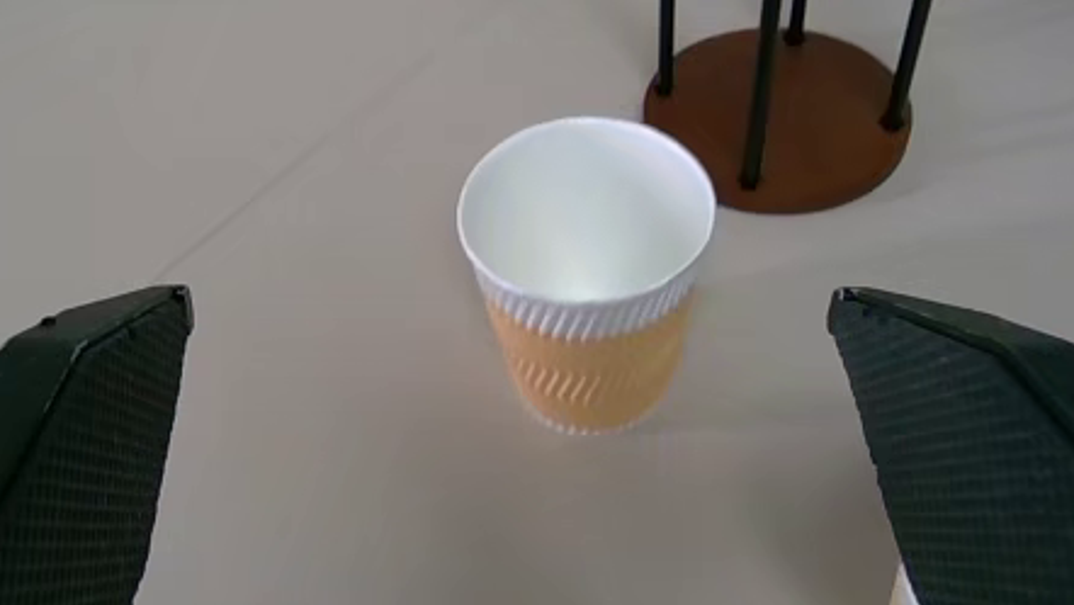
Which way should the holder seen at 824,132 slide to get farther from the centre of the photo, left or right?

right

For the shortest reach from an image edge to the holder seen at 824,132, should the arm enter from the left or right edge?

right

